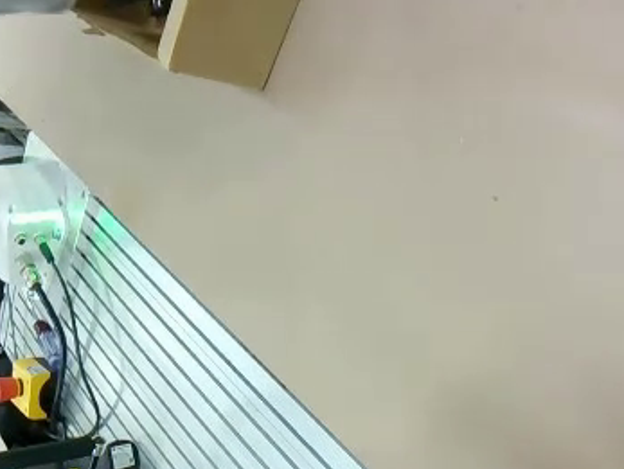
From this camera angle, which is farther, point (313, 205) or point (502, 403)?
point (313, 205)

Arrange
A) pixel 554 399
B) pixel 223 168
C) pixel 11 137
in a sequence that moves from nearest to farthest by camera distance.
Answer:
pixel 554 399, pixel 223 168, pixel 11 137

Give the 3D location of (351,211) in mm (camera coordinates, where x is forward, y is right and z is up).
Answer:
(397, 24, 14)

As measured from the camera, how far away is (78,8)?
524 mm

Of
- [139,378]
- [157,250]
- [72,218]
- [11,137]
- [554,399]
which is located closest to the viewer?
[554,399]

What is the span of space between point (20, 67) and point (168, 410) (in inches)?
18.25

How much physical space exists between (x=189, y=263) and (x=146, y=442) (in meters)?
0.39

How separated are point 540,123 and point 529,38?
0.148 ft

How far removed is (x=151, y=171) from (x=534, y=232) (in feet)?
1.10

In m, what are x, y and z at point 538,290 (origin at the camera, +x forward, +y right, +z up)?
(0.315, 0.115, -0.026)

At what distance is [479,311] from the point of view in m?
0.34

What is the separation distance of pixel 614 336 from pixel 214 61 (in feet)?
0.93

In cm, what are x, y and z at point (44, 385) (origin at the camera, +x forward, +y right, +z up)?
(92.2, -41.1, -22.9)

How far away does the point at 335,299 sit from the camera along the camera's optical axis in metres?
0.41

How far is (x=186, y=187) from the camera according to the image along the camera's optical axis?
50.6cm

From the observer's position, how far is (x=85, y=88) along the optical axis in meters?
0.62

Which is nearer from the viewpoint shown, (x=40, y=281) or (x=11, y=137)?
(x=40, y=281)

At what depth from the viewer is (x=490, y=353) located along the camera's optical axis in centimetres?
33.3

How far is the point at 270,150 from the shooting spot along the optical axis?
17.46 inches

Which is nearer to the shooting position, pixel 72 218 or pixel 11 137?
pixel 72 218

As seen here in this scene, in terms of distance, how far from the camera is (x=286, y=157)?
0.43 metres

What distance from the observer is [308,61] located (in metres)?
0.42
